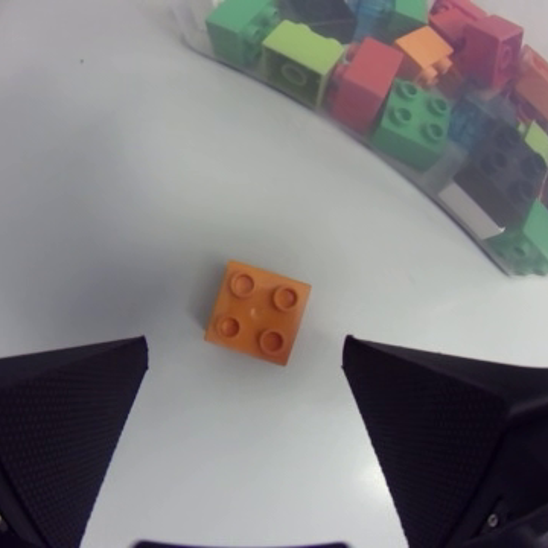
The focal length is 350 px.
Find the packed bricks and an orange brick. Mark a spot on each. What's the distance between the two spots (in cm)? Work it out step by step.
Packed bricks: pixel (463, 92), depth ~ 8.0 cm
Orange brick: pixel (256, 311), depth ~ 12.3 cm
Difference across the image ~ 9.1 cm
Depth difference = 12.3 - 8.0 = 4.3 cm
Straight-line distance = sqrt(difference across the image**2 + depth difference**2) = sqrt(9.1**2 + 4.3**2) = 10.1 cm
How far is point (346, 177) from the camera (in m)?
0.151
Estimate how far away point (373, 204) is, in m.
0.149
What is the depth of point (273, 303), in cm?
12.3
